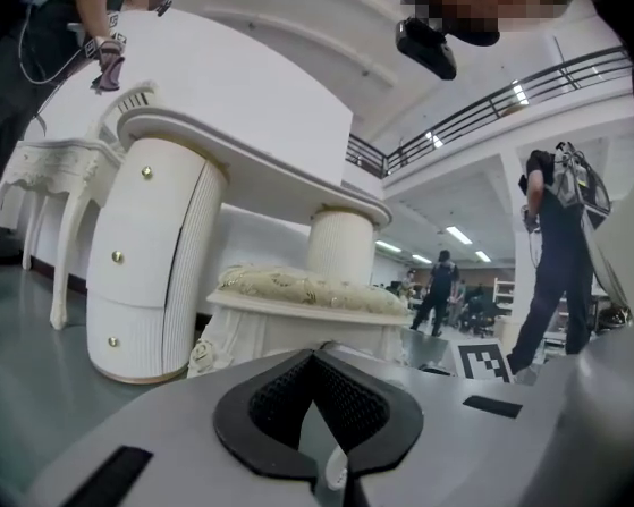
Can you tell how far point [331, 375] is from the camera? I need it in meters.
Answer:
Its depth is about 0.081 meters.
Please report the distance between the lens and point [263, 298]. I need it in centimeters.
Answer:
Maybe 13.9 centimeters.
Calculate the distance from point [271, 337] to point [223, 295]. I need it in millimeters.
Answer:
They're about 56 millimeters apart.
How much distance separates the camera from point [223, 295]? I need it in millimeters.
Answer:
Somewhere near 130 millimeters.
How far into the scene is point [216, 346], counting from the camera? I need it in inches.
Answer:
Depth: 4.8 inches.
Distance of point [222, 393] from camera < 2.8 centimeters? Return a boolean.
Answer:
False
